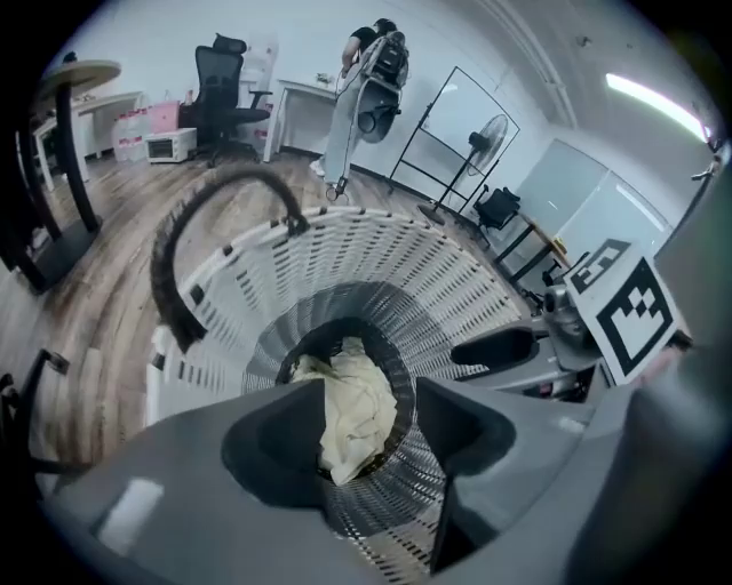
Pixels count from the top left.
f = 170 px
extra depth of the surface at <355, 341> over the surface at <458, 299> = 0.15 m
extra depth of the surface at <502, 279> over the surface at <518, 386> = 1.65 m
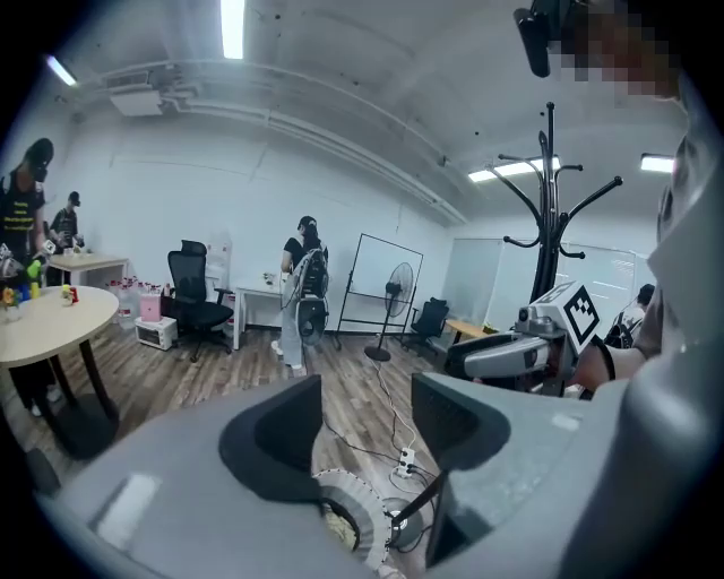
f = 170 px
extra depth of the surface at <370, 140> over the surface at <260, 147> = 0.48 m
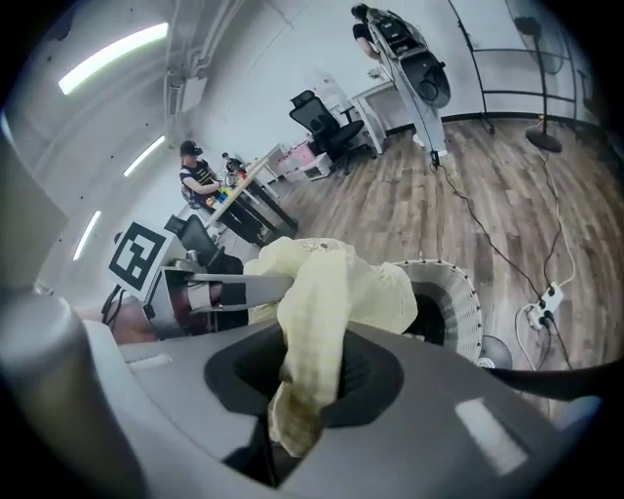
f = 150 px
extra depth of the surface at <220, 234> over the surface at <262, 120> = 2.11 m
